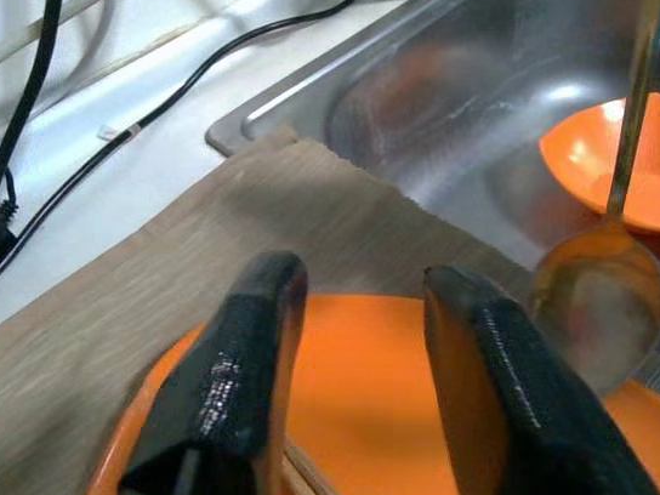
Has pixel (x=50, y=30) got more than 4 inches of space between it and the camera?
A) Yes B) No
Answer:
A)
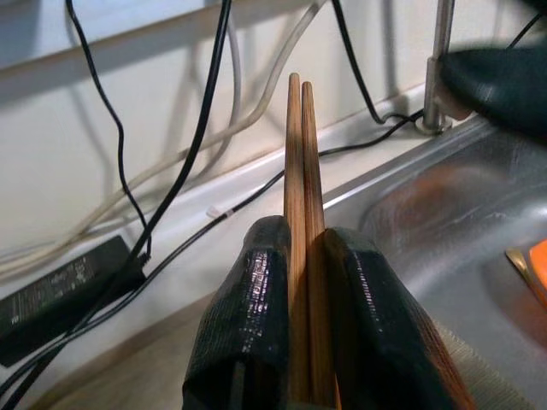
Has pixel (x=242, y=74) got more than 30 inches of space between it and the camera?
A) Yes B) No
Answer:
B)
